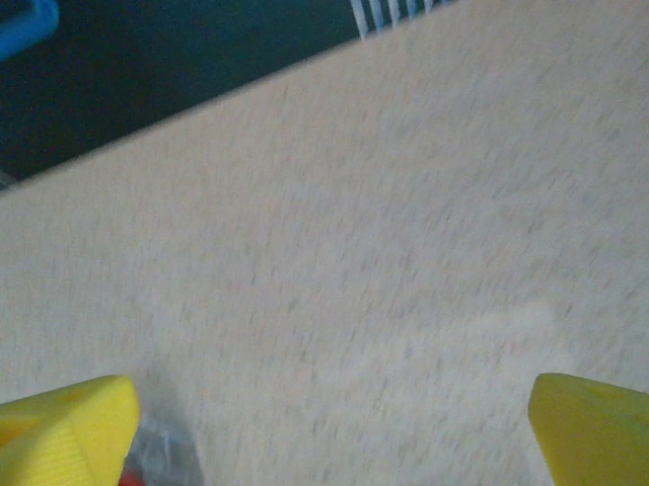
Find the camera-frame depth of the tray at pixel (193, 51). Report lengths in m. approximately 0.421 m
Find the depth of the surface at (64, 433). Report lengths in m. approximately 0.070 m
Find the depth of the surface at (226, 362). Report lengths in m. approximately 0.330 m
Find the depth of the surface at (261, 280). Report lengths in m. approximately 0.353 m
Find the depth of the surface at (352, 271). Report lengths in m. approximately 0.329 m
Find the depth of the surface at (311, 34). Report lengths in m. approximately 0.427 m
